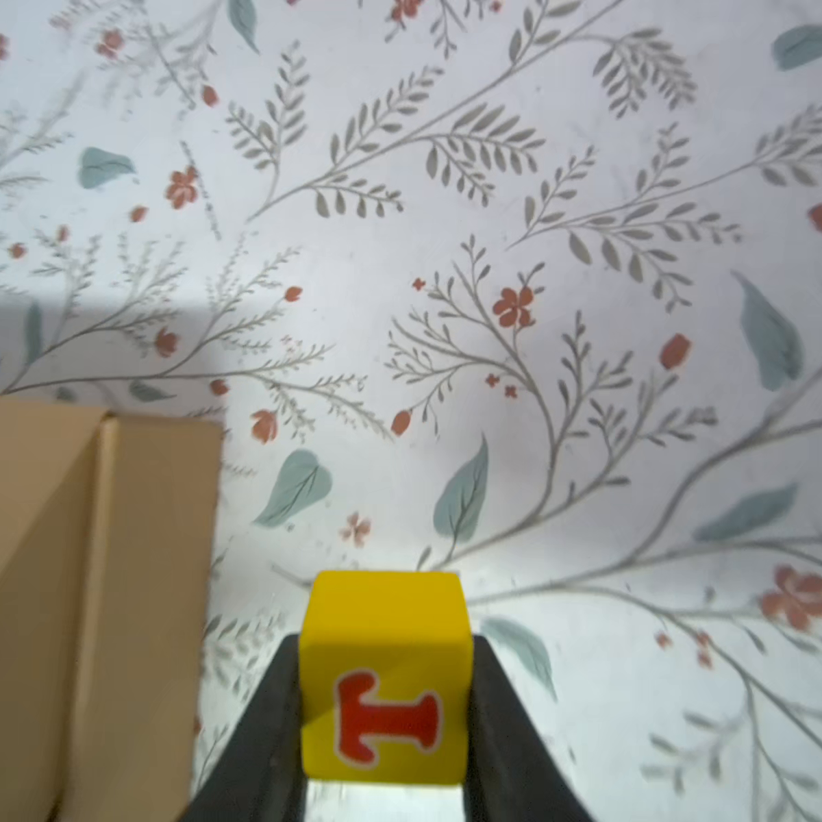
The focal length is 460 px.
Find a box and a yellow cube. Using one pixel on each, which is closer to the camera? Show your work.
Box: pixel (59, 623), depth ≈ 10.7 cm
Yellow cube: pixel (388, 635), depth ≈ 7.8 cm
Compare the depths: 7.8 < 10.7
Closer to the camera: yellow cube
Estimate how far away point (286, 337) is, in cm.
17.4
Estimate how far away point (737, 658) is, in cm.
12.8
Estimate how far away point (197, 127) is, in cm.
19.3
